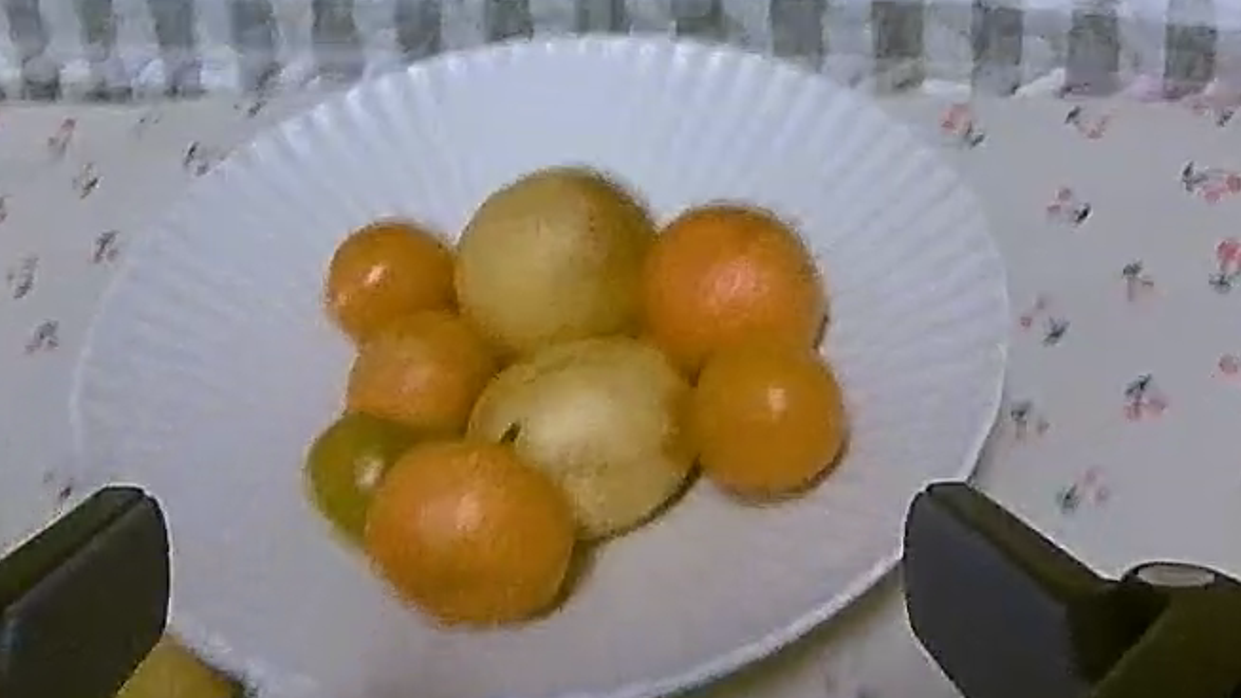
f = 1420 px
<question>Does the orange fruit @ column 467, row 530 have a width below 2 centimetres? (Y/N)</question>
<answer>N</answer>
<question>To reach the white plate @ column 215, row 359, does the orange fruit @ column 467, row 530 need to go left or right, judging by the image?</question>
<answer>left</answer>
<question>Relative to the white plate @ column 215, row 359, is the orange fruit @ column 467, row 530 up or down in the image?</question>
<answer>down</answer>
